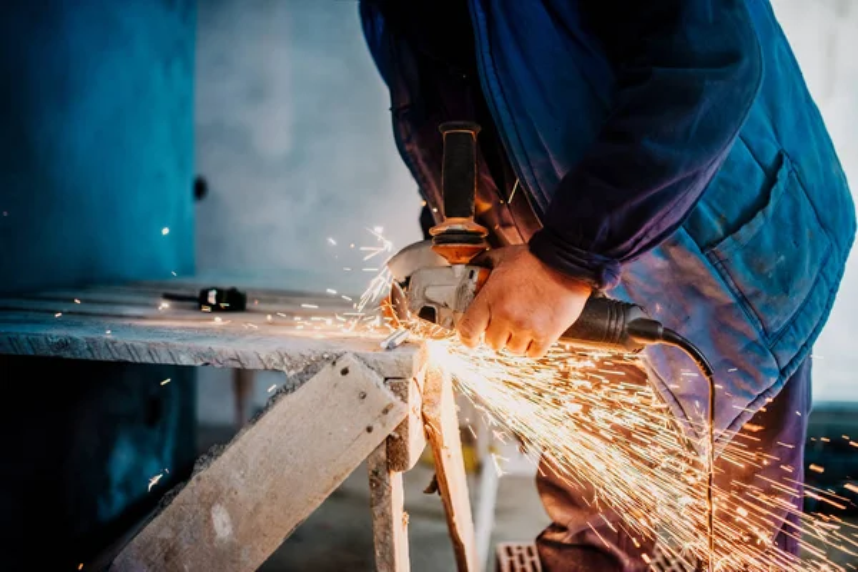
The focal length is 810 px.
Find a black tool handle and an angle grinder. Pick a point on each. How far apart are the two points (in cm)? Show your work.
Black tool handle: pixel (459, 169), depth: about 85.0 cm
Angle grinder: pixel (461, 279), depth: about 83.0 cm
Difference across the image: about 11.5 cm
Depth difference = 85.0 - 83.0 = 2.0 cm
Straight-line distance = sqrt(difference across the image^2 + depth difference^2) = sqrt(11.5^2 + 2.0^2) = 11.7 cm
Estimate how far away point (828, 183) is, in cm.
95.5
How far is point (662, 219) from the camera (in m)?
0.79
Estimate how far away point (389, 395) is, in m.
0.74
